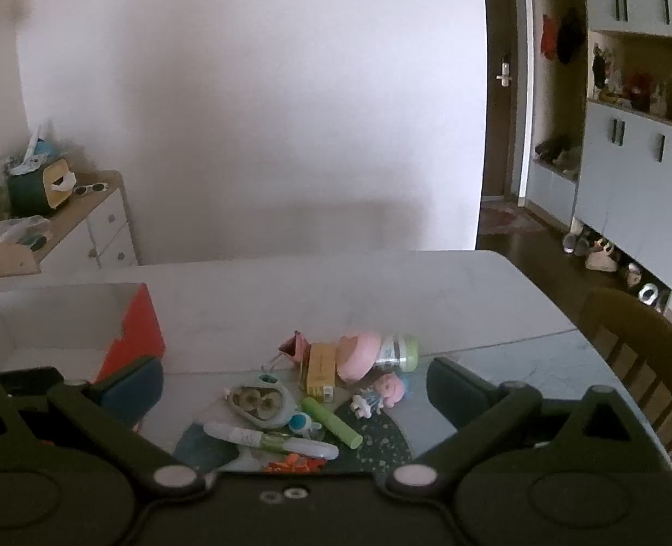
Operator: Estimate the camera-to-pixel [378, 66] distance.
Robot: around 1.17 m
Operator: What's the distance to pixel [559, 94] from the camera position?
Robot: around 2.54 m
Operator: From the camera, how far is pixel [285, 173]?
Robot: around 1.31 m
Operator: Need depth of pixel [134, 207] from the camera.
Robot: around 1.28 m
